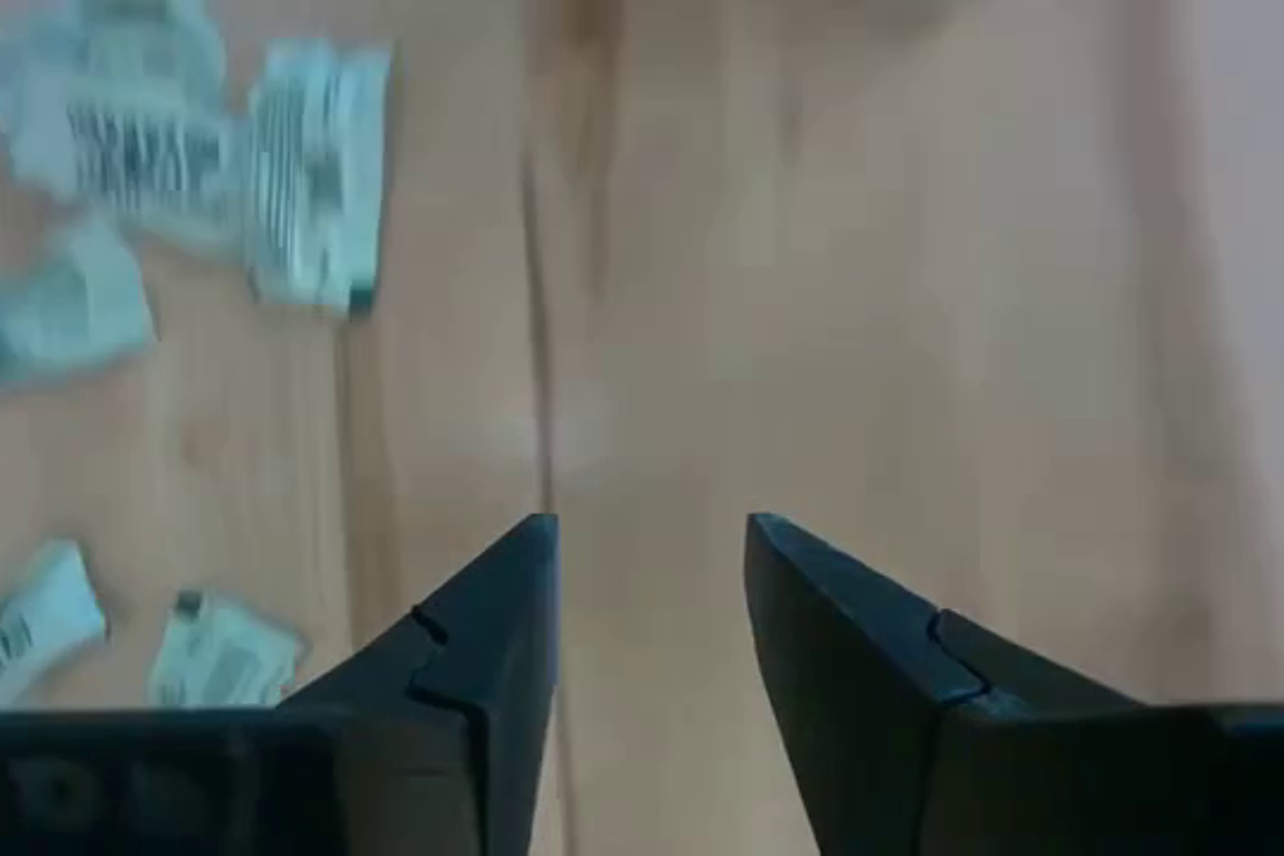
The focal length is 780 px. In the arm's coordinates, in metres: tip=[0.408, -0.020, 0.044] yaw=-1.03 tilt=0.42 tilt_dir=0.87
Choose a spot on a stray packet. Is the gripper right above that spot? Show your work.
Stray packet: pixel (41, 621)
Spot straight below the gripper: (679, 527)
Gap right in the picture: about -0.132 m
Gap up in the picture: about -0.021 m
Picture right, in the arm's axes = (cos(yaw), sin(yaw)) = (cos(-1.03), sin(-1.03)) = (0.515, -0.857)
Picture up, in the arm's axes = (-sin(yaw), cos(yaw)) = (0.857, 0.515)
Move = gap right * picture right + gap up * picture up = -0.132 * (0.515, -0.857) + (-0.021) * (0.857, 0.515) = (-0.086, 0.102) m
Target = tip + move = (0.408, -0.020) + (-0.086, 0.102) = (0.322, 0.082) m
Length of the move = sqrt((-0.086)^2 + 0.102^2) = 0.133 m
Lined up (within 0.02 m)? 0.133 >= 0.02, so no
